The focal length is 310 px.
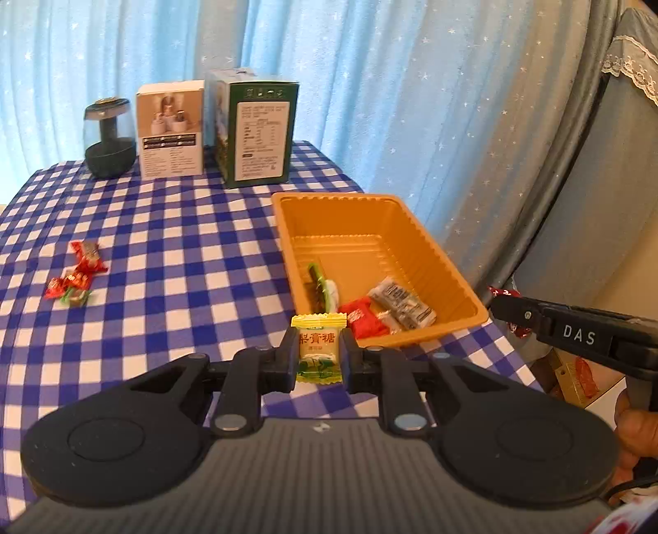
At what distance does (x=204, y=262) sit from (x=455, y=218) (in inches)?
43.19

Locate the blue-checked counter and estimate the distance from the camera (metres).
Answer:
[164, 246], 0.405 metres

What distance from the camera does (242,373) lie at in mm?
82

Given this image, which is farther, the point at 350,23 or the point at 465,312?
the point at 350,23

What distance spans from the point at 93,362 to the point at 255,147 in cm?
43.4

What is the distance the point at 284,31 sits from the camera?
2.060 feet

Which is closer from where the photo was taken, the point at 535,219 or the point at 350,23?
the point at 350,23

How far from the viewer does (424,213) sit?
43.94 inches

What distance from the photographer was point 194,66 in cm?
60.9

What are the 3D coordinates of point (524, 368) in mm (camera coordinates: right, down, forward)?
(281, 151, 335)

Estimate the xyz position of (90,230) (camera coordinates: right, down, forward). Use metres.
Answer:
(-0.375, -0.047, 0.398)

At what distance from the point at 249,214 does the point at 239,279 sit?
0.147 meters

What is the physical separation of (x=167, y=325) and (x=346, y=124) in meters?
0.783

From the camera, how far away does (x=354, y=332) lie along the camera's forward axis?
0.328m

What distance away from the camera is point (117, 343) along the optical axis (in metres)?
0.280

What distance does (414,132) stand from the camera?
86.5 centimetres

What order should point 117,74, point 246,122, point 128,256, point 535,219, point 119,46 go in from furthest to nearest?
point 535,219 > point 117,74 > point 119,46 > point 246,122 > point 128,256

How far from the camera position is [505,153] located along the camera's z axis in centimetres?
97.0
